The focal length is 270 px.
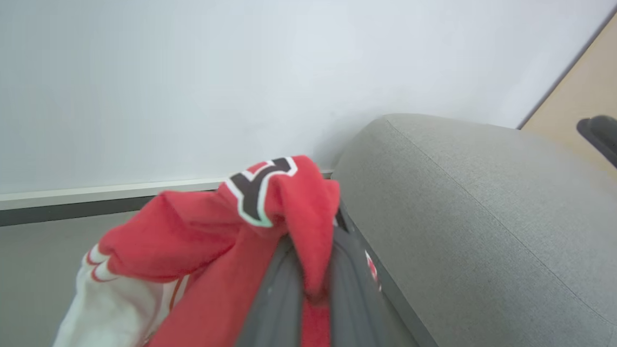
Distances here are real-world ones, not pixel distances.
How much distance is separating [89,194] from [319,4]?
1.684 ft

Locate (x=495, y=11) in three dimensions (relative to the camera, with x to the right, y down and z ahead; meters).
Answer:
(0.497, -0.433, 0.682)

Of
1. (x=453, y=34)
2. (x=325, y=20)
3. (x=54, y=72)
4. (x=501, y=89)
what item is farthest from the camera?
(x=501, y=89)

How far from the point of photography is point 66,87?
1.149 feet

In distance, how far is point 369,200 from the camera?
538mm

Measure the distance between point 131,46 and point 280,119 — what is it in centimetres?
28.4

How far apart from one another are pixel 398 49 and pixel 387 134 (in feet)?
0.741

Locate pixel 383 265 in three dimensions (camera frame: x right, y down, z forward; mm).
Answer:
(150, 183, 508)

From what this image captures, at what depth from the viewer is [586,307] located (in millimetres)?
300

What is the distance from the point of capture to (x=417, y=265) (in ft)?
1.473

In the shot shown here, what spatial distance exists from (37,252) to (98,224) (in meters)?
0.094

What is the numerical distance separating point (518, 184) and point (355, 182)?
0.961ft

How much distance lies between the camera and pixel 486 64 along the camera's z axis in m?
0.817

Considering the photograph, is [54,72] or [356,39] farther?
[356,39]

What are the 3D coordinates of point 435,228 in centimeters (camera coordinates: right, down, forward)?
(21.3, 9.2, 42.8)

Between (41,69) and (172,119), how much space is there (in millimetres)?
172

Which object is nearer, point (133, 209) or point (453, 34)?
point (133, 209)

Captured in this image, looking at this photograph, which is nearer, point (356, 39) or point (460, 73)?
point (356, 39)

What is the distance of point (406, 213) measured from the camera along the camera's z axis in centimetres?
46.8

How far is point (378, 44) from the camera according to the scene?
57.1 cm

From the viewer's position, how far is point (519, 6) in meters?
0.715

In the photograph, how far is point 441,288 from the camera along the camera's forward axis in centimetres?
41.2

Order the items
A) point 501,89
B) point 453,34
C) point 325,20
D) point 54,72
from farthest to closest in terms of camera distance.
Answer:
point 501,89, point 453,34, point 325,20, point 54,72
